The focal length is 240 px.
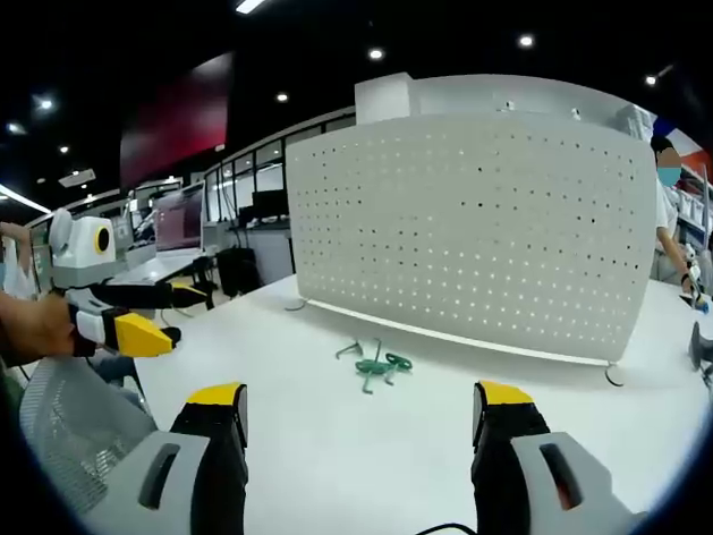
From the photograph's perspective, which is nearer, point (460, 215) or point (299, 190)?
point (460, 215)

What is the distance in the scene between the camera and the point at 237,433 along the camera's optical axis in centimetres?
6.7

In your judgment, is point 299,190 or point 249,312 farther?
point 249,312

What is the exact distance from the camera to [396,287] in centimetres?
41.9

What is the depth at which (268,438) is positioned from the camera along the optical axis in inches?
8.19

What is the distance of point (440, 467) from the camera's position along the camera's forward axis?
0.163 meters

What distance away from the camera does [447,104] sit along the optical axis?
218.9 centimetres

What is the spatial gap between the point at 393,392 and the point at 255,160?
210.14 inches

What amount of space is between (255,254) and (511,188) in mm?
2590

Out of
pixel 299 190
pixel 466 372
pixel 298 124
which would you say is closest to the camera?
pixel 466 372

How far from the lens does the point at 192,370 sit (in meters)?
0.311

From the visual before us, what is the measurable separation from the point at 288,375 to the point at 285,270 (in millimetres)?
2112

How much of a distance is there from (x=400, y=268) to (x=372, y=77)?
11.463 ft

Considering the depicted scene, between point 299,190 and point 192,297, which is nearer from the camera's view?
point 192,297

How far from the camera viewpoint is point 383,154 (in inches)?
14.24

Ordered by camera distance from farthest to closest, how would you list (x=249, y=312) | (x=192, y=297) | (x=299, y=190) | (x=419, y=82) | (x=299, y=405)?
(x=419, y=82), (x=249, y=312), (x=299, y=190), (x=299, y=405), (x=192, y=297)

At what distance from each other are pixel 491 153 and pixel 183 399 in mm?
567

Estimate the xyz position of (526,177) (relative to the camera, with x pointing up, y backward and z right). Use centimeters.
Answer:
(12.6, -25.0, 23.1)

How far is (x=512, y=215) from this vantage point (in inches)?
10.91

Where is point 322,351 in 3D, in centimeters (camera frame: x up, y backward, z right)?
(-13.9, -37.6, -5.7)

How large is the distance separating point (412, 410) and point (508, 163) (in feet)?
1.141

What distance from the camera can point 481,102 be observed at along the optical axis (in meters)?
1.955

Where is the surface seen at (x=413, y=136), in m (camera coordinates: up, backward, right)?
(0.204, -0.325, 0.087)
